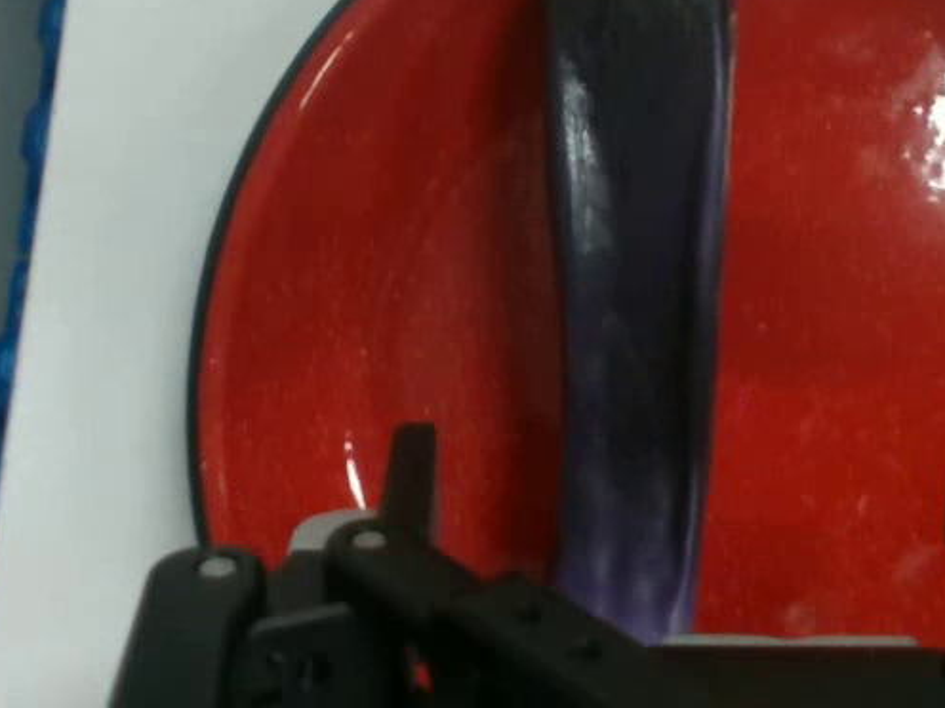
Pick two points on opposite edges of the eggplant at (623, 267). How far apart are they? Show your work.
Physical size ≈ 3.1 cm
Opposite edges: (561, 269), (719, 265)
Size in the image = √((719 − 561)² + (269 − 265)²) = 158 px
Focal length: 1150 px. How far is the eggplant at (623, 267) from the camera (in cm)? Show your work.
Distance = focal length × physical size / size in the image = 1150 × 3.1 / 158 = 22.6 cm
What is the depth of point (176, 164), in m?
0.274
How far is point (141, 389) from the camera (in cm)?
26.9
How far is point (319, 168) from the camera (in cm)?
25.3
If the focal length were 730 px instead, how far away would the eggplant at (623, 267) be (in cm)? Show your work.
Distance = focal length × physical size / size in the image = 730 × 3.1 / 158 = 14.3 cm
